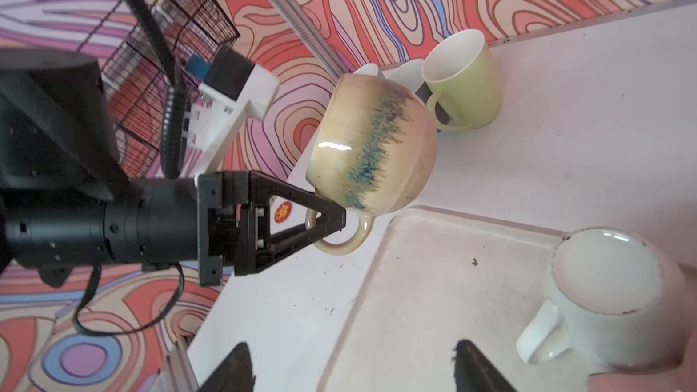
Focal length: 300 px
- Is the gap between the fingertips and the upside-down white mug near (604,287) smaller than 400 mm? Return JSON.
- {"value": true}
